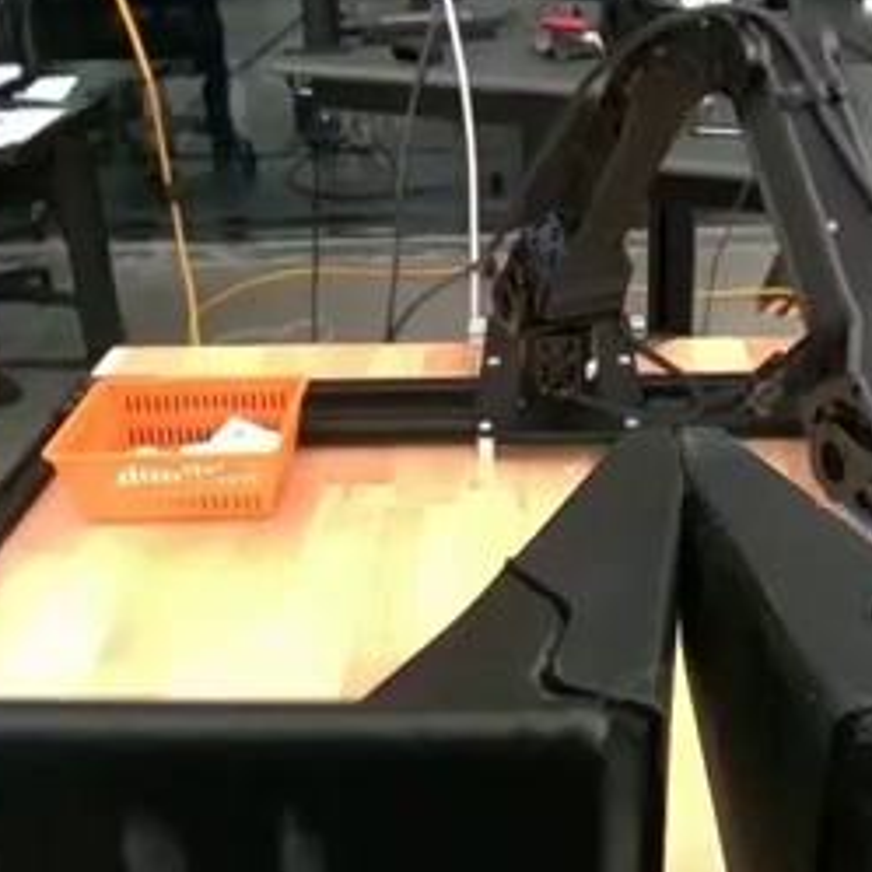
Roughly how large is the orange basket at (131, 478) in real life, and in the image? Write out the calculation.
Actual size ≈ 15.8 cm
Edge pixels: (47, 450), (292, 450)
Size in the image = 292 - 47 = 245 px
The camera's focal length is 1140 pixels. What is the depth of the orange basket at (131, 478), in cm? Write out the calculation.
Depth = focal length * actual size / size in the image = 1140 * 15.8 / 245 = 73.5 cm
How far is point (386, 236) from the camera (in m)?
3.362
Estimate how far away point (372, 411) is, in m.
0.855
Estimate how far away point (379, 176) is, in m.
3.385
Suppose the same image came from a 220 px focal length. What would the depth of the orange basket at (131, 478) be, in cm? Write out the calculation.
Depth = focal length * actual size / size in the image = 220 * 15.8 / 245 = 14.2 cm
